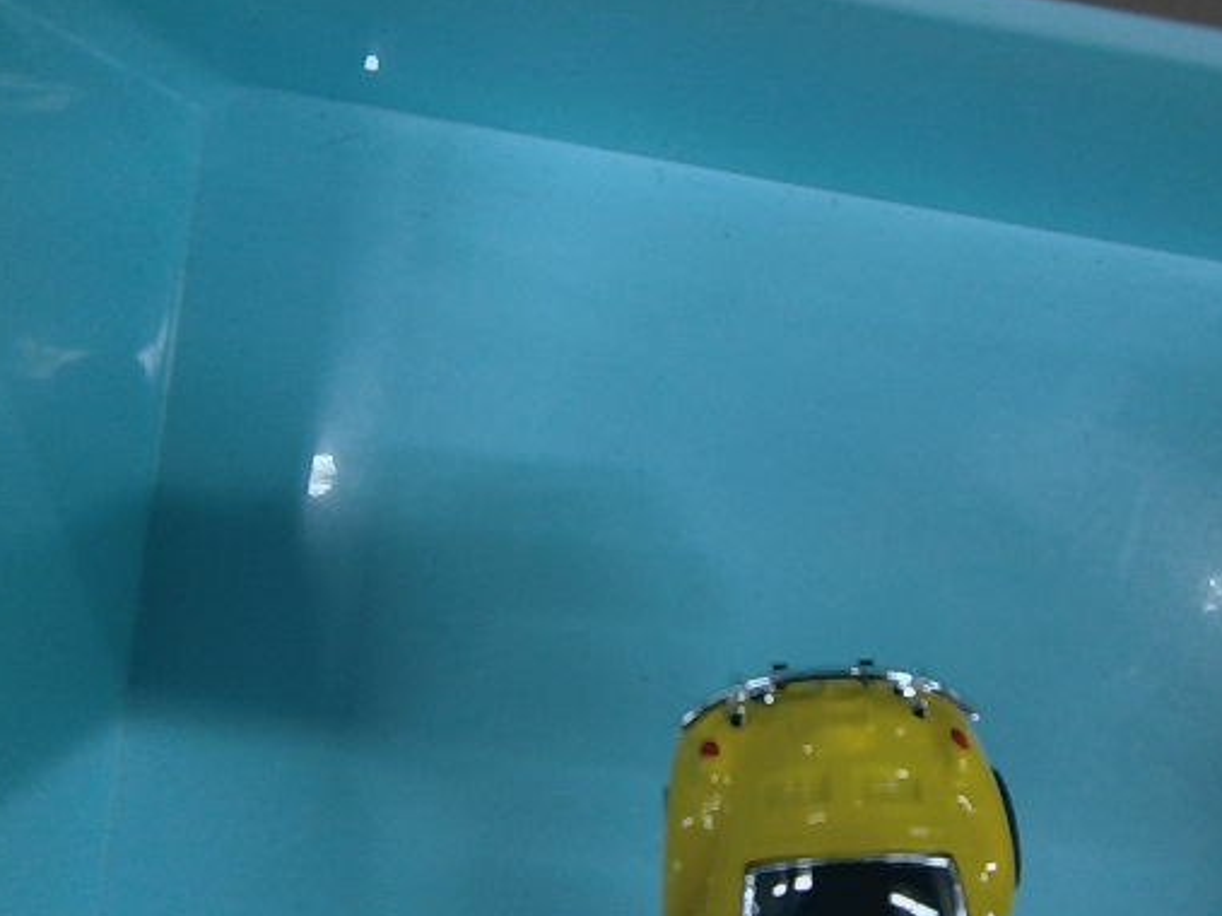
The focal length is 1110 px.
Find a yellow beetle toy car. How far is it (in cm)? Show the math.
Position in the image: (837, 808)
Edges: (666, 855), (1018, 855)
Apparent span = 1018 − 666 = 352 px
Actual span ≈ 4.1 cm
Distance from the camera = focal length × actual span / apparent span = 1110 × 4.1 / 352 = 12.9 cm
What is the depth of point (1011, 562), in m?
0.237
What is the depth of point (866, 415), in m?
0.234
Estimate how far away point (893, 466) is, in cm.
23.5
